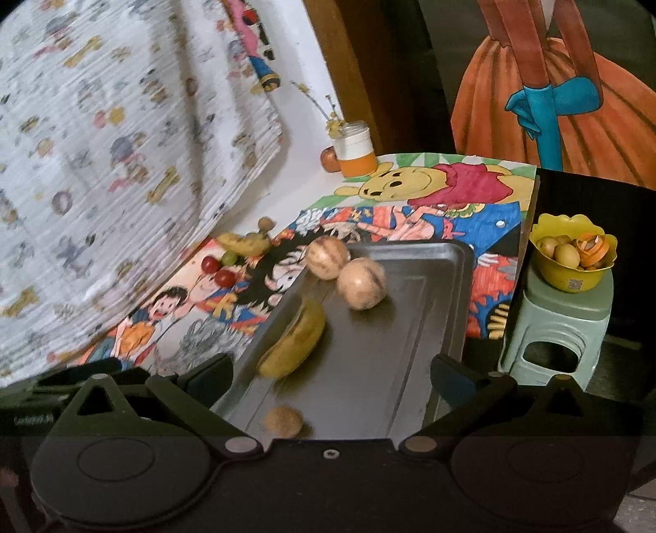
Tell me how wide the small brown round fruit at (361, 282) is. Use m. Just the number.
0.048

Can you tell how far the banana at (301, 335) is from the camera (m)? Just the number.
0.276

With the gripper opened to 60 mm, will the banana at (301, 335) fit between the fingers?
yep

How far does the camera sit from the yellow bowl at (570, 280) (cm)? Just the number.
47.3

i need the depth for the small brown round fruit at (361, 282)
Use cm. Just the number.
28.9

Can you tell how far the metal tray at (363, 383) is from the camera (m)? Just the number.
0.245

